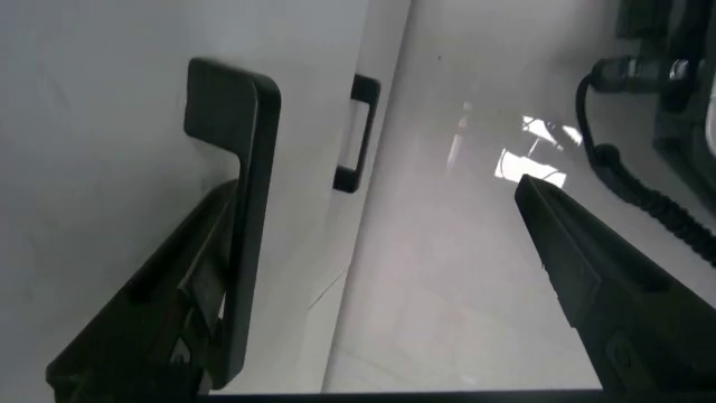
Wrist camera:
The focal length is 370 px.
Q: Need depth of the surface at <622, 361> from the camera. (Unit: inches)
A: 3 inches
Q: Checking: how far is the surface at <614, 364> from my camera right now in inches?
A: 3 inches
